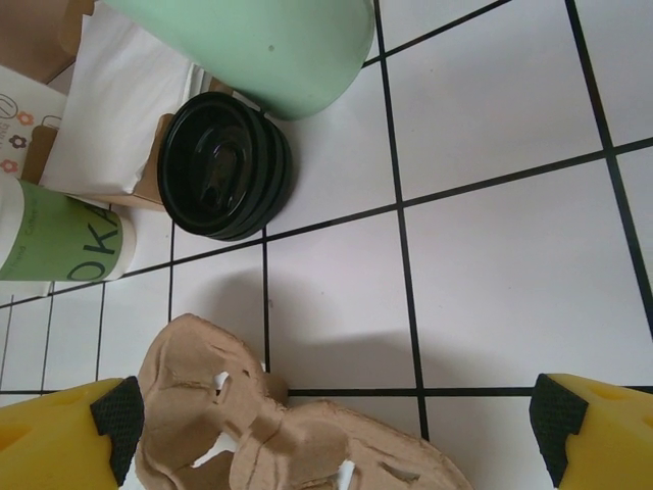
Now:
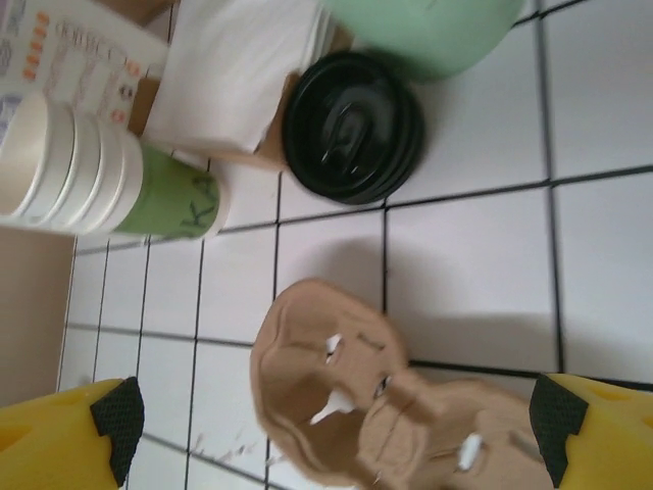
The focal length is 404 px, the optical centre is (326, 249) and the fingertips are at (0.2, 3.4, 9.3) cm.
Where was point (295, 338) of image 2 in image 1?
[178, 378]
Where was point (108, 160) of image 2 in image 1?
out of view
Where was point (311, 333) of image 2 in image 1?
[196, 371]
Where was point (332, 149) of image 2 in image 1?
[206, 187]
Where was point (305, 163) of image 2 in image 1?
[178, 201]
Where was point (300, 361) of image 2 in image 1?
[187, 403]
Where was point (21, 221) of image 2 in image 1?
out of view
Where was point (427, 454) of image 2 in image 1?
[292, 486]
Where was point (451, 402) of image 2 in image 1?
[311, 428]
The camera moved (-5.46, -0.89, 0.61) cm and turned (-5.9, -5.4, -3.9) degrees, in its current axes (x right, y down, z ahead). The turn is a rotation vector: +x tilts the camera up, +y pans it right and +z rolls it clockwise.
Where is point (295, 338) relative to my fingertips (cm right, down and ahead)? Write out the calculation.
Match in image 1: (178, 378)
Lens distortion: small
Corrected for the turn = (178, 378) rotated by (5.9, 5.4, 3.9) degrees = (216, 322)
Disparity in x = 216 − 295 = -79 px
Pixels from centre = 216 − 326 = -110 px
Depth = (focal length × move right − pixels from centre × move ahead) / disparity = (404 × (-5.46) − (-110) × 0.61) / (-79) = (-2205.84 − (-67.1)) / (-79) = -2138.74 / (-79) = 27.1 cm
Right of the camera = (x − centre x) × depth / focal length = (295 − 326) × 27.1 / 404 = -2.1 cm
Down from the camera = (y − centre y) × depth / focal length = (338 − 249) × 27.1 / 404 = 6.0 cm
Offset = (right, down, depth) − fingertips = (-2.1, 6.0, 27.1) − (0.2, 3.4, 9.3) = (-2.3, 2.6, 17.8) cm
Between the fingers? no
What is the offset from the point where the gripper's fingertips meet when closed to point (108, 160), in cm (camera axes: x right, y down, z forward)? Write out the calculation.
Match in image 1: out of view, so can't triangulate
Depth ≈ 27.6 cm
Right of the camera = (x − centre x) × depth / focal length = (108 − 326) × 27.6 / 404 = -14.9 cm
Down from the camera = (y − centre y) × depth / focal length = (160 − 249) × 27.6 / 404 = -6.1 cm
Offset = (right, down, depth) − fingertips = (-14.9, -6.1, 27.6) − (0.2, 3.4, 9.3) = (-15.1, -9.5, 18.3) cm
Between the fingers? no
